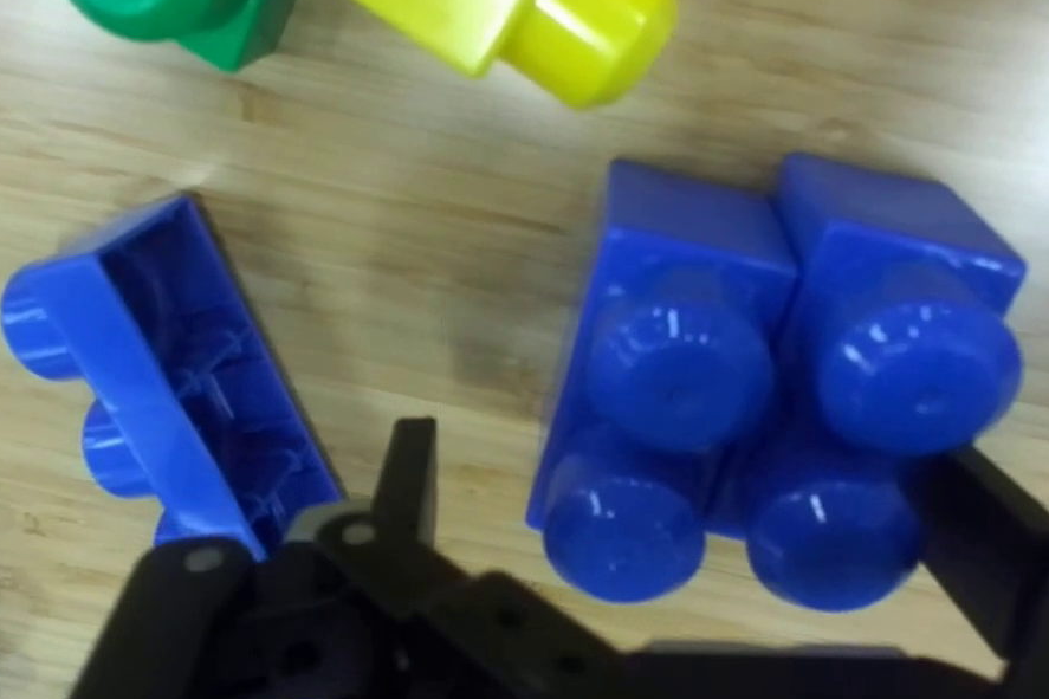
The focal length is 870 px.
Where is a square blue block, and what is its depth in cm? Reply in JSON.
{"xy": [746, 386], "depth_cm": 12.5}
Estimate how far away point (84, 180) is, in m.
0.185
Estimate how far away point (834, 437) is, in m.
0.134
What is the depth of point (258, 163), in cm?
17.9
